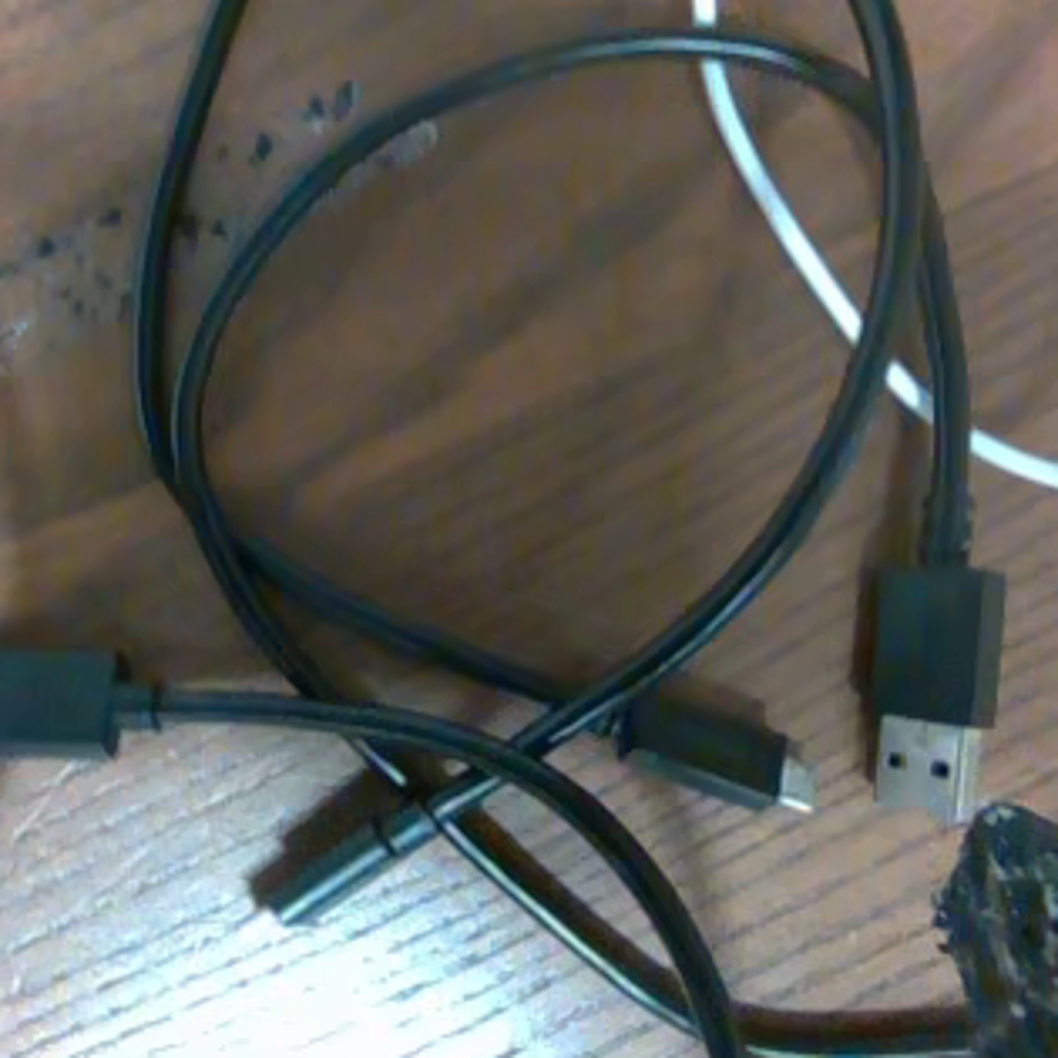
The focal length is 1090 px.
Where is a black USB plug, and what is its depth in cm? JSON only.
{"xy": [938, 602], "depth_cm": 14.3}
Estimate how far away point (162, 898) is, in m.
0.155
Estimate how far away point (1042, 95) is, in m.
0.155
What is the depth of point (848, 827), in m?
0.151
